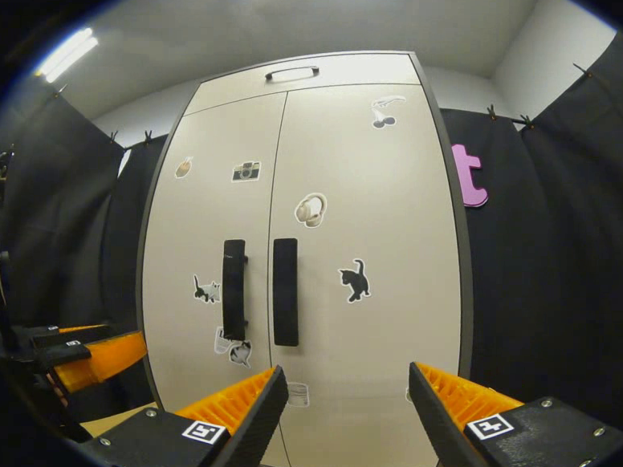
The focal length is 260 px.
- shoe cabinet position in the image: column 301, row 272
- the spot at column 490, row 249 camera range: 660 mm
- sensor-to-spot at column 519, row 354 distance: 514 mm
